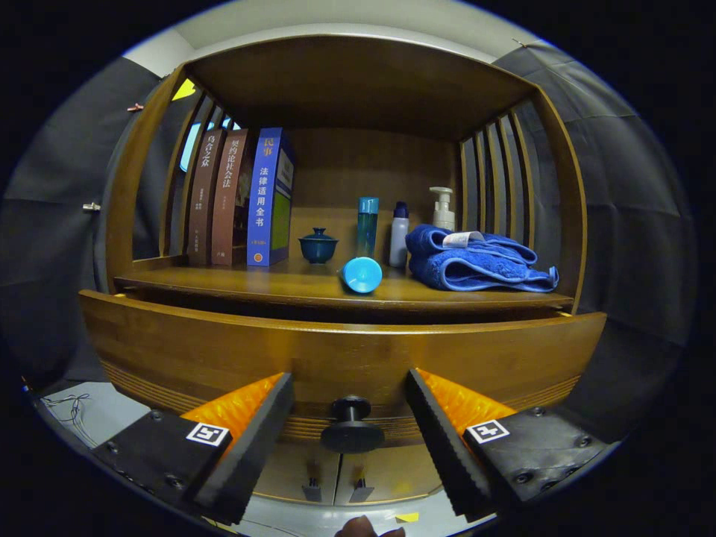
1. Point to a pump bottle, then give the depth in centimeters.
[441, 209], 44.9 cm
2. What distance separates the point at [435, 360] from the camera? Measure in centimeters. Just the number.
14.1
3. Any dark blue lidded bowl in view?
Yes.
